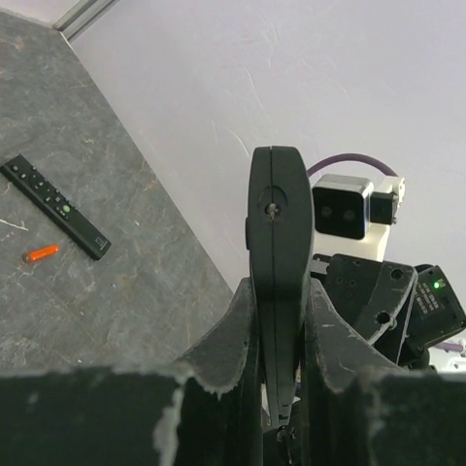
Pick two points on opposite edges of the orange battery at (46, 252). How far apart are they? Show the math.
Physical span ≈ 3.8 cm
Edge pixels: (25, 259), (59, 248)
Apparent span = √((59 - 25)² + (259 - 248)²) = 36 px
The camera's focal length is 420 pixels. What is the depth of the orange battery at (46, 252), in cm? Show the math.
Distance = focal length · physical span / apparent span = 420 · 3.8 / 36 = 44.3 cm
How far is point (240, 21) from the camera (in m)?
0.742
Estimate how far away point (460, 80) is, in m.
0.709
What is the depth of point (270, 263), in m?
0.096
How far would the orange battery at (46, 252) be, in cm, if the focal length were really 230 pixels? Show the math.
Distance = focal length · physical span / apparent span = 230 · 3.8 / 36 = 24.3 cm
